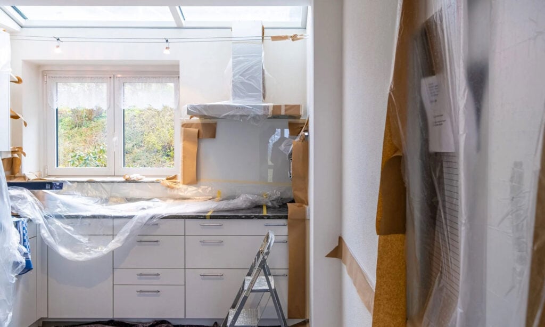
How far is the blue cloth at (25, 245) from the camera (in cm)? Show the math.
Edge pixels: (20, 217), (26, 273)
Physical size ≈ 34.7 cm
Size in the image = √((26 - 20)² + (273 - 217)²) = 56 px
Focal length ≈ 330 px
Depth = focal length × physical size / size in the image = 330 × 34.7 / 56 = 204.5 cm
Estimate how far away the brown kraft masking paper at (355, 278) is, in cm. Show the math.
Edge pixels: (332, 248), (372, 312)
Physical size ≈ 31.8 cm
Size in the image = √((372 - 332)² + (312 - 248)²) = 75 px
Depth = focal length × physical size / size in the image = 330 × 31.8 / 75 = 139.9 cm
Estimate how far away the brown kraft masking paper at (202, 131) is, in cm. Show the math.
Edge pixels: (181, 127), (216, 127)
Physical size ≈ 30.6 cm
Size in the image = 216 - 181 = 35 px
Depth = focal length × physical size / size in the image = 330 × 30.6 / 35 = 288.5 cm
